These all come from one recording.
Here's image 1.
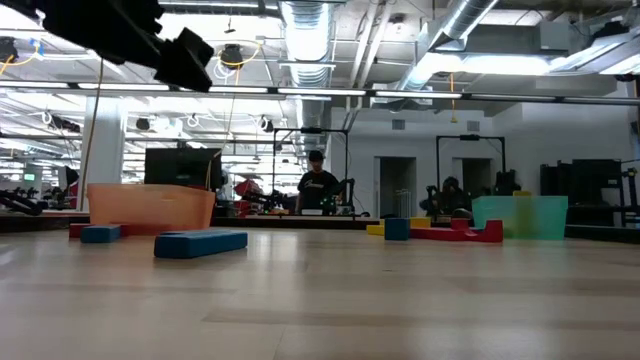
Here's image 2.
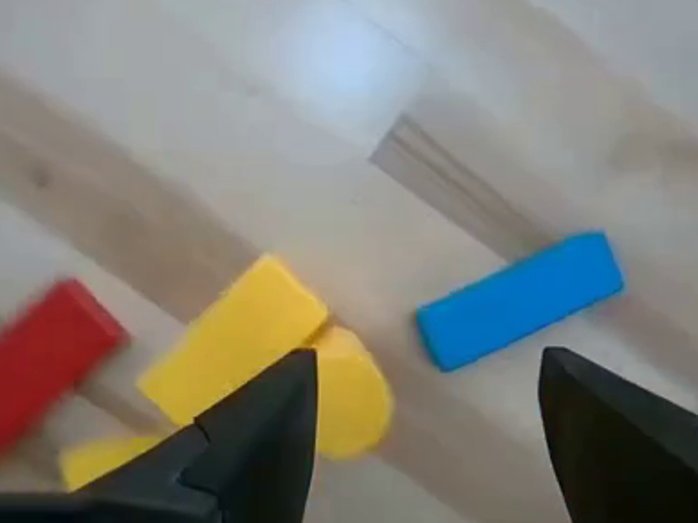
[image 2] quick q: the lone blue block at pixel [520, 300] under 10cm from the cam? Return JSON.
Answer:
{"estimate": false}
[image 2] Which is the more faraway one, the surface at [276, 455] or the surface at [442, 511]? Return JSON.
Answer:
{"estimate": "surface at [442, 511]"}
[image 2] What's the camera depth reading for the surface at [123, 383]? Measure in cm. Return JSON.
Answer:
{"estimate_cm": 21.7}
